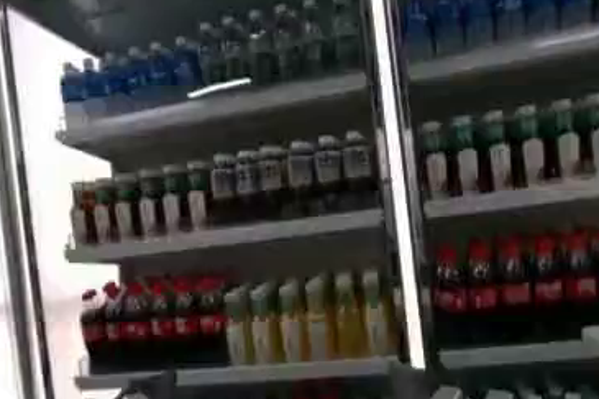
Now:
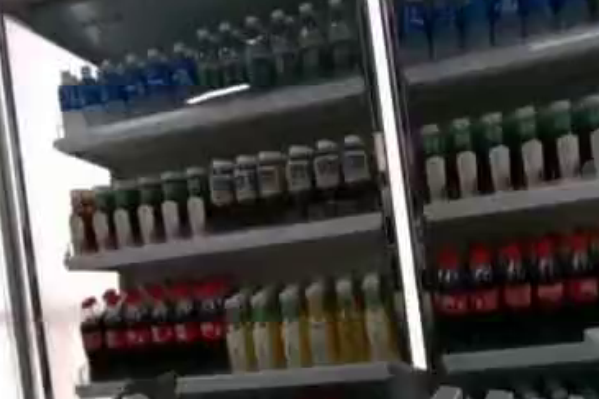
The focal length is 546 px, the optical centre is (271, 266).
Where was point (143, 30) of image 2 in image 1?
[145, 23]
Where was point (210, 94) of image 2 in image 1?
[212, 88]
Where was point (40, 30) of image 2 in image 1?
[42, 21]
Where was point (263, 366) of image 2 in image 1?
[262, 360]
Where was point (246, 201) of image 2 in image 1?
[247, 195]
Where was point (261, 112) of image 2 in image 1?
[263, 107]
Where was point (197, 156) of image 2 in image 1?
[199, 150]
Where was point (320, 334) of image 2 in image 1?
[319, 329]
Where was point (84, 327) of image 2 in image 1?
[84, 319]
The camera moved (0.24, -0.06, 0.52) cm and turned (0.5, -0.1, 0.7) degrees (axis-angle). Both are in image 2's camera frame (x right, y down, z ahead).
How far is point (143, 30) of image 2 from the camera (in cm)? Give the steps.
Same point in image 1: (145, 23)
Lens distortion: small
Without the rotation = (145, 23) rotated by (-0.5, 0.1, -0.7) degrees = (144, 30)
Shift in x = 144 - 143 = 1 px, too small to triangulate
Depth ≈ 164.7 cm
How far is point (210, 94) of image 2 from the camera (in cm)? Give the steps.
Same point in image 1: (212, 88)
Lens distortion: small
Without the rotation = (212, 88) rotated by (-0.5, 0.1, -0.7) degrees = (211, 94)
Shift in x = 211 - 210 = 1 px, too small to triangulate
Depth ≈ 146.7 cm
